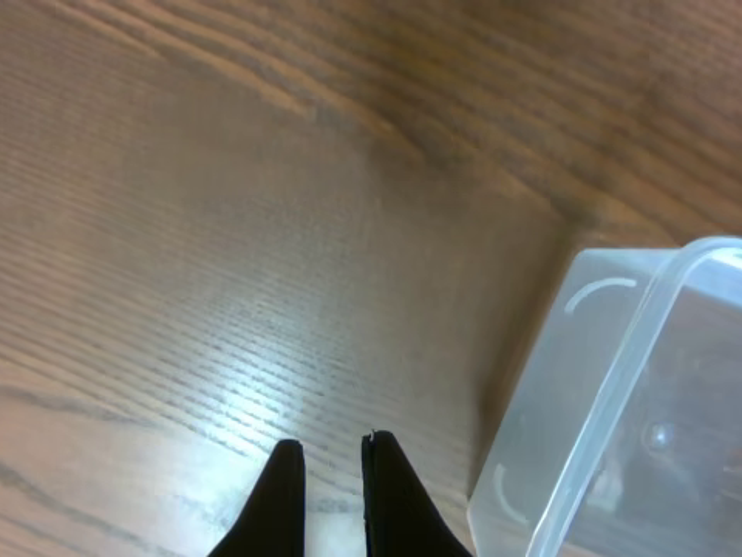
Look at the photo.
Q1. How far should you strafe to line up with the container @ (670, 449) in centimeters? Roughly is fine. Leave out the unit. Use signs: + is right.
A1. 17

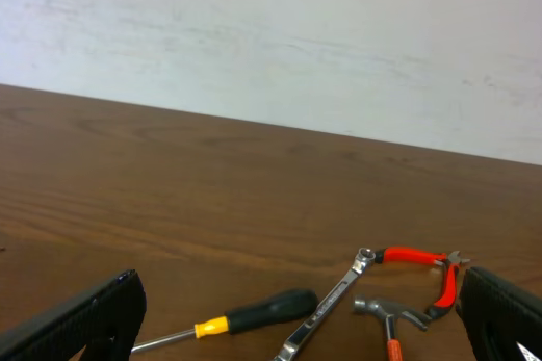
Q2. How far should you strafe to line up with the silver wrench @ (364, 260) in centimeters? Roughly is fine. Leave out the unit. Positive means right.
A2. 7

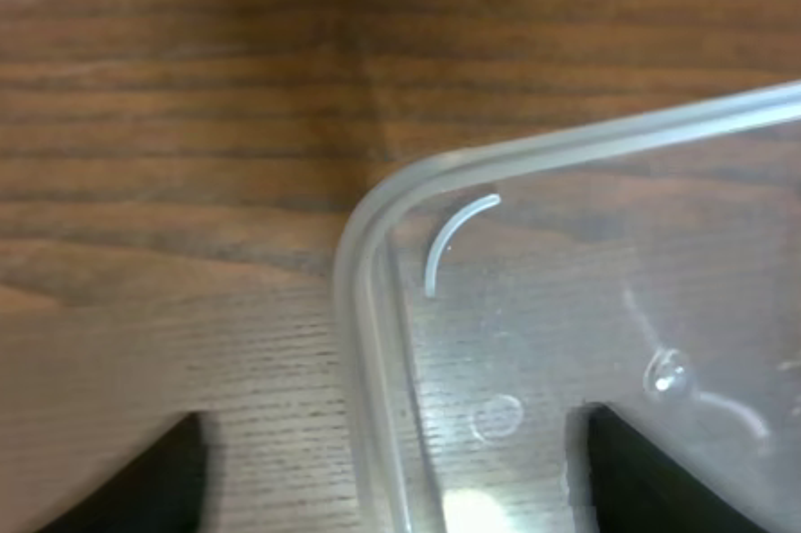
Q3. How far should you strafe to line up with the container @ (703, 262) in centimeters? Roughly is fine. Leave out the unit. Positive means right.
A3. 10

